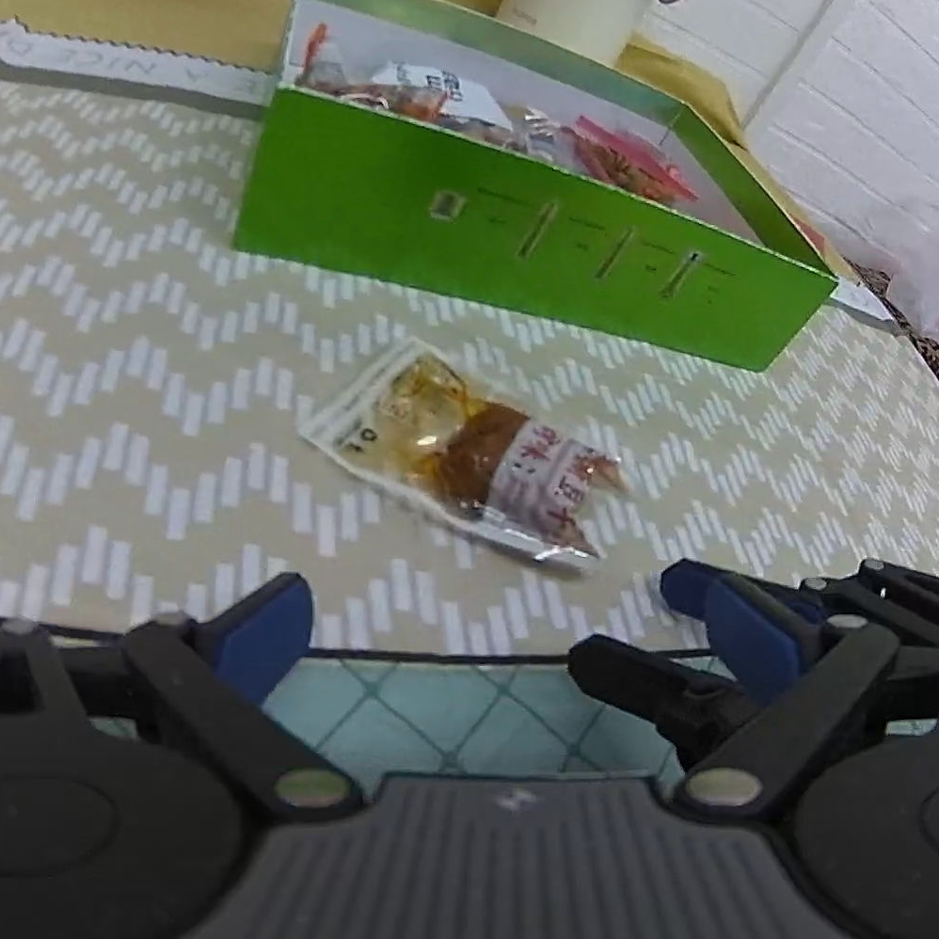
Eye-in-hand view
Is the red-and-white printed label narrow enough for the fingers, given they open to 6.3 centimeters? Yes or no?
yes
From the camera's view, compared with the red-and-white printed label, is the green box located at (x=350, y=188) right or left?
left
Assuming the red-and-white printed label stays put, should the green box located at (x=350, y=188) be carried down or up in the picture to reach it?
down
